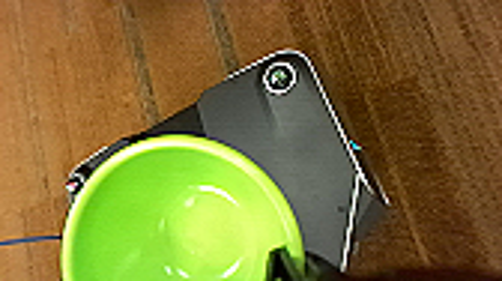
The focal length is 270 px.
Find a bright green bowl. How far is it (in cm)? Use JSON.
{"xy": [180, 216], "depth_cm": 16.4}
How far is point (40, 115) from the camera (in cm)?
112.3
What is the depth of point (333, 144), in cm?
40.5
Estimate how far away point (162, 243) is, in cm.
15.9
